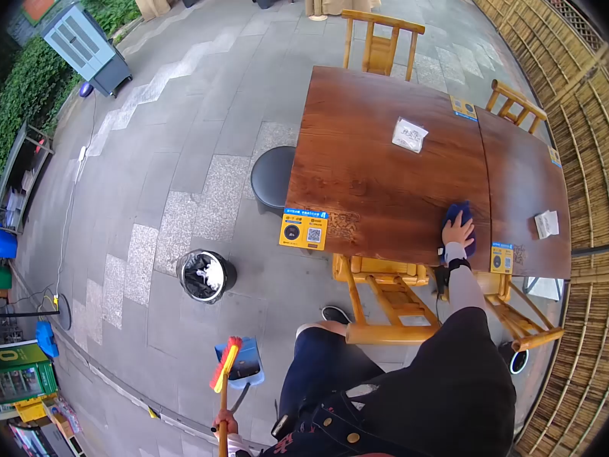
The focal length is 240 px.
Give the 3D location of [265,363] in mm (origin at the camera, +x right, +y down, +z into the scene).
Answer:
(-248, 861, 1311)

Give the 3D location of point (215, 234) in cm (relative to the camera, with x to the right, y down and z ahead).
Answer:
(-57.3, 3.6, 144.5)

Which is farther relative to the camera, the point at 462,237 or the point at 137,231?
the point at 137,231

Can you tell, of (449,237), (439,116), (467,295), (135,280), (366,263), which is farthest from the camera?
(135,280)

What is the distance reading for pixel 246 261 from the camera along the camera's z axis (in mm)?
1398

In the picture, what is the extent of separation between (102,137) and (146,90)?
0.699m

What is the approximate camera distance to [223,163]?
4.967 feet

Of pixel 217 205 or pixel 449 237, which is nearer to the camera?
pixel 449 237

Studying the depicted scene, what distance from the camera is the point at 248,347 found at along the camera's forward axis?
1062mm

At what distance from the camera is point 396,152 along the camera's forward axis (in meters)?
0.673

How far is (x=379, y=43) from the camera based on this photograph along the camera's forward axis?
2.912 ft

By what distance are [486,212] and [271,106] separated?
1571 mm

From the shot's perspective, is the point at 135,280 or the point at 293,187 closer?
the point at 293,187

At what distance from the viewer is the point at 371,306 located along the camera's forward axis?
1.311 metres

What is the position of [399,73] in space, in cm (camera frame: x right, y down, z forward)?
(79.6, -130.1, 153.5)

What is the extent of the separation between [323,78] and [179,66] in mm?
2081

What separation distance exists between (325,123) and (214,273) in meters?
1.025

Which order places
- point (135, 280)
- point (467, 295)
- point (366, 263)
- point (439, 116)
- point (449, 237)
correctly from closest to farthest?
point (467, 295) → point (449, 237) → point (439, 116) → point (366, 263) → point (135, 280)

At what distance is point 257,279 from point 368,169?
0.976 meters

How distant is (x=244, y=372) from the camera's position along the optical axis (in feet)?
3.405

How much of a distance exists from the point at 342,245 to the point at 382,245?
4.61 inches

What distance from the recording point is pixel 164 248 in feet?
4.765

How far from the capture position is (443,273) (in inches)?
20.14
